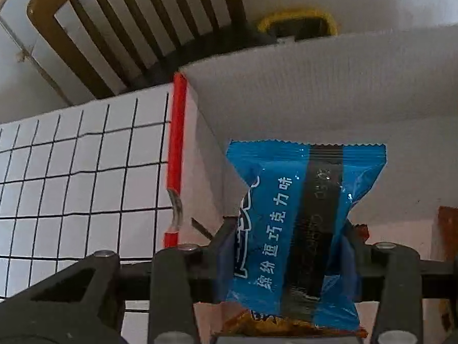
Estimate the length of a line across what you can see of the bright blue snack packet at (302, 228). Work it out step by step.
Physical size: about 6.6 cm
Opposite edges: (299, 319), (306, 144)
Apparent size = sqrt((306 - 299)^2 + (319 - 144)^2) = 175 px
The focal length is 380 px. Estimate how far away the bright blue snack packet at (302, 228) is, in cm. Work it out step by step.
Depth = focal length * physical size / apparent size = 380 * 6.6 / 175 = 14.3 cm
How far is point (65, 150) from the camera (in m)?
0.381
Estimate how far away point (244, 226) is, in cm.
13.4
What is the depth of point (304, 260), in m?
0.128
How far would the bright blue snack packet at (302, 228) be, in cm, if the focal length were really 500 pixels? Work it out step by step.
Depth = focal length * physical size / apparent size = 500 * 6.6 / 175 = 18.9 cm
